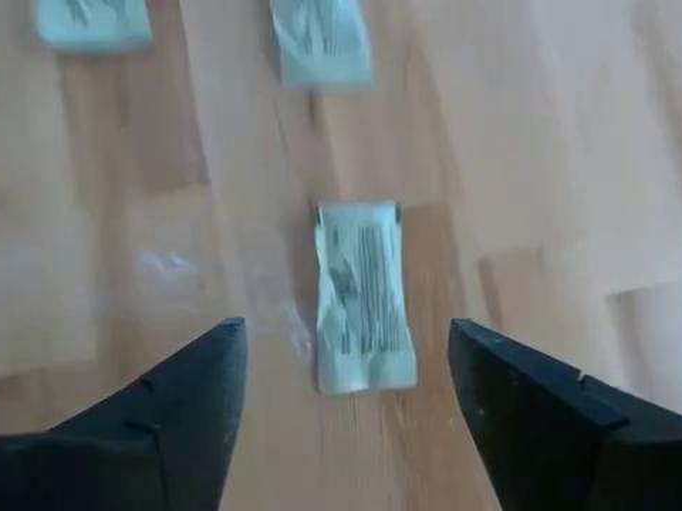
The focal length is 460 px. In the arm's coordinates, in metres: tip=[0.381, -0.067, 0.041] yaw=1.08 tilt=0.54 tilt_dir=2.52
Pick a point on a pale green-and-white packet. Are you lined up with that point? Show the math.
Pale green-and-white packet: at (367, 356)
Where the gripper would land: (330, 336)
Gap right in the image ≈ 0.013 m
Gap up in the image ≈ -0.007 m
Image right, in the arm's axes = (cos(yaw), sin(yaw)) = (cos(1.08), sin(1.08)) = (0.471, 0.882)
Image up, in the arm's axes = (-sin(yaw), cos(yaw)) = (-0.882, 0.471)
Move = gap right * image right + gap up * image up = 0.013 * (0.471, 0.882) + (-0.007) * (-0.882, 0.471) = (0.012, 0.008) m
Target = tip + move = (0.381, -0.067) + (0.012, 0.008) = (0.393, -0.059) m
Length of the move = sqrt(0.012^2 + 0.008^2) = 0.014 m
Lined up (within 0.02 m)? 0.014 < 0.02, so yes
